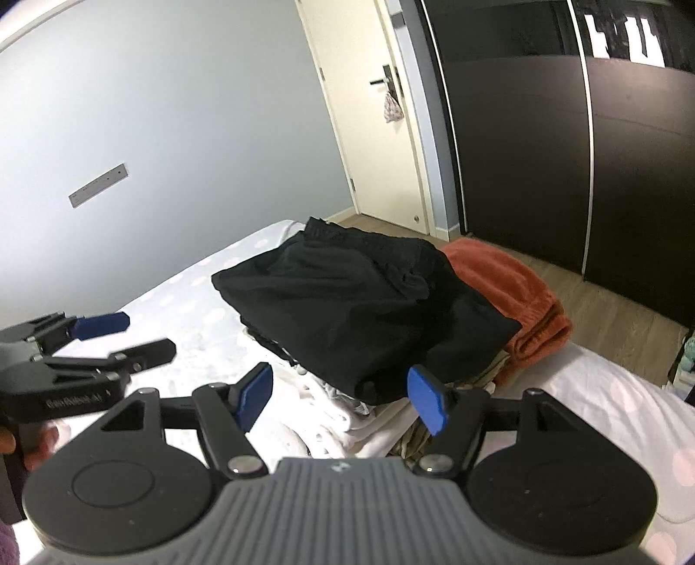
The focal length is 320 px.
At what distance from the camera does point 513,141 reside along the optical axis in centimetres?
122.8

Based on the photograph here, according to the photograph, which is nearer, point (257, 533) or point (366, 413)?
point (257, 533)

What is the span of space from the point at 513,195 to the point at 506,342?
1421 millimetres

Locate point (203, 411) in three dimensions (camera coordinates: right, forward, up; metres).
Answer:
(-0.037, 0.076, -0.031)

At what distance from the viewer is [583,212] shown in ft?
3.563

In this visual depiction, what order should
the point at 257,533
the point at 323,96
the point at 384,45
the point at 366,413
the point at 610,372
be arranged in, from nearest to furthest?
the point at 257,533, the point at 366,413, the point at 610,372, the point at 384,45, the point at 323,96

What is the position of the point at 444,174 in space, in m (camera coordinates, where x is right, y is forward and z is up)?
(0.579, 1.698, 0.665)

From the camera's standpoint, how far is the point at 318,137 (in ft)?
7.385

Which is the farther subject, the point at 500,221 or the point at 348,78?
the point at 348,78

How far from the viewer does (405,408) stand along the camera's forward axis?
0.306m

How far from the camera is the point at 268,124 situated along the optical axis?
6.636ft

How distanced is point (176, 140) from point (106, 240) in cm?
79.8

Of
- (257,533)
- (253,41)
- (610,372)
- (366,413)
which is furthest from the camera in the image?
(253,41)

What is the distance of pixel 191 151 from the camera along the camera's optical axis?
1826mm

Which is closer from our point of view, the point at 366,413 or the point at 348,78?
the point at 366,413

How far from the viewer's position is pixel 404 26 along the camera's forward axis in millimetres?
1224

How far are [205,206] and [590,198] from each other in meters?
2.197

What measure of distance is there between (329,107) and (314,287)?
91.78 inches

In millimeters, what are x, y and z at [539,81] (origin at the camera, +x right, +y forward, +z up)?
(801, 930, 857)

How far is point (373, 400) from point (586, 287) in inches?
56.29

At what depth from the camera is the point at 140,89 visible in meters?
1.473

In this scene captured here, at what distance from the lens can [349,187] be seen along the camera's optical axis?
256.2cm

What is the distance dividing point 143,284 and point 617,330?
262.8cm
